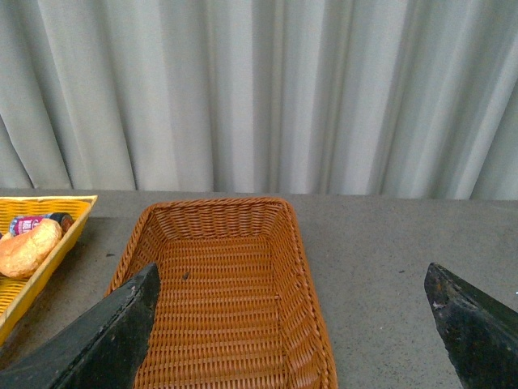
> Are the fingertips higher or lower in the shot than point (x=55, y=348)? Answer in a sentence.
In the shot, the fingertips appear higher than point (x=55, y=348).
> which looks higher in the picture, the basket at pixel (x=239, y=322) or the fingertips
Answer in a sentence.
In the picture, the fingertips appear higher than the basket at pixel (x=239, y=322).
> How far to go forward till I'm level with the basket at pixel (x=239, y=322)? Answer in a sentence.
The gripper's remaining advance to be level with the basket at pixel (x=239, y=322) is 7.5 in.
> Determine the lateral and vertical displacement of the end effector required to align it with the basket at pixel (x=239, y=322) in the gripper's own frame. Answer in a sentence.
To point right at the basket at pixel (x=239, y=322), I need to shift 1.3 in to the left and 10.3 in down.
